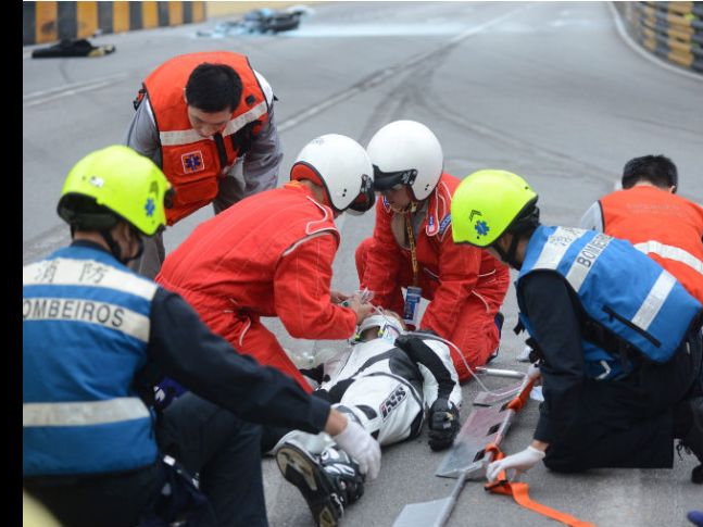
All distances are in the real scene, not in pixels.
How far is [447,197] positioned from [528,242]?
1572mm

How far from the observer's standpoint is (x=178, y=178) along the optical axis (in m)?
6.04

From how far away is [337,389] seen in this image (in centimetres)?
494

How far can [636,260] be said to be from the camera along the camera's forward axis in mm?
4240

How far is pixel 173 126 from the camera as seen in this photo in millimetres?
5876

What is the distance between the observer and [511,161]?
1175cm

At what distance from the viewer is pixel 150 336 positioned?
125 inches

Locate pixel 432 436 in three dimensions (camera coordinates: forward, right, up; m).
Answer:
(4.72, 0.35, -0.75)

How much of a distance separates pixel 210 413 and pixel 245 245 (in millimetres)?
1213

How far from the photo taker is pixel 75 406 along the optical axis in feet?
10.2

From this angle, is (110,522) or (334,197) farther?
(334,197)

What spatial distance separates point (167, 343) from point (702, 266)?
257 centimetres

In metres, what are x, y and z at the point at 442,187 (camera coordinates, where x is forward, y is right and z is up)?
(5.91, 0.50, 0.41)

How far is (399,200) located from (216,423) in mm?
2505

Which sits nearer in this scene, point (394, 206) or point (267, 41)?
point (394, 206)

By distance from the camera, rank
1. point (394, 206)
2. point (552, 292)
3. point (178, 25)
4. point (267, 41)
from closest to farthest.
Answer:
point (552, 292) < point (394, 206) < point (267, 41) < point (178, 25)

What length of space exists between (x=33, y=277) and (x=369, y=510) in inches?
66.7

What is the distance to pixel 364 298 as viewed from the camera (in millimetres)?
5832

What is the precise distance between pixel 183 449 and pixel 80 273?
0.70 m

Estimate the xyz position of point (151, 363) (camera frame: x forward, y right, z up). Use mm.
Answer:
(3292, -603, -302)

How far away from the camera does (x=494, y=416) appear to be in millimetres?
5046

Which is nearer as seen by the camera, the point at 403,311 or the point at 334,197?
the point at 334,197

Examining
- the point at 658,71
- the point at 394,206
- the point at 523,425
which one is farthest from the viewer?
the point at 658,71
